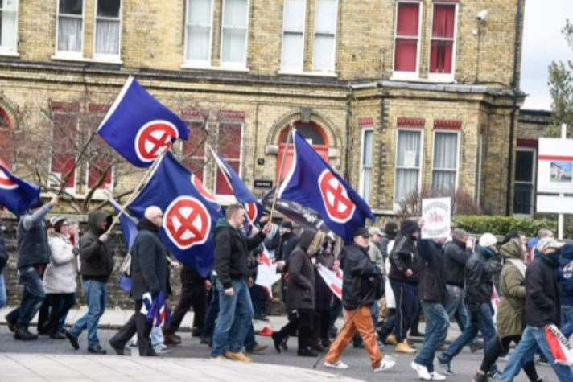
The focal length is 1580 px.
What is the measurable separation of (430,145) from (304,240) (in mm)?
21145

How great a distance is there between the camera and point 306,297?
68.6ft

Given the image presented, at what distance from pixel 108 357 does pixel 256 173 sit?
23.8 m

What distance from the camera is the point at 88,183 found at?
41938 millimetres

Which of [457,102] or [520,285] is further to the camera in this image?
[457,102]

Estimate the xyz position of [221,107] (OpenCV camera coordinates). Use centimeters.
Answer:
(-173, -224, 4212)

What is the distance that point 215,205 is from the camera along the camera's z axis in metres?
21.3

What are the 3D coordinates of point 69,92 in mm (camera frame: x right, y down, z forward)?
(-5770, -2634, 41906)

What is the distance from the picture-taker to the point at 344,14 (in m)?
43.0

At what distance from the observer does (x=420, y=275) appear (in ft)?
64.5

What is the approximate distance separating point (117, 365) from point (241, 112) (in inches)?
1007

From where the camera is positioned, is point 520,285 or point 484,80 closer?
point 520,285

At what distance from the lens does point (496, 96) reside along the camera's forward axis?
42969 millimetres

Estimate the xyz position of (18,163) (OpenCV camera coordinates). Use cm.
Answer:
(-653, -67, 3834)

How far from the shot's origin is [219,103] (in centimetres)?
4234

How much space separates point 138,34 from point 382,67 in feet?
21.8

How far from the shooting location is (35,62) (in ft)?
138

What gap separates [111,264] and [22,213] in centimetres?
209

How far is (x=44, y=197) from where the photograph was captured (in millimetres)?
39219

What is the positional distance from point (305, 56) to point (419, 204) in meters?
5.83
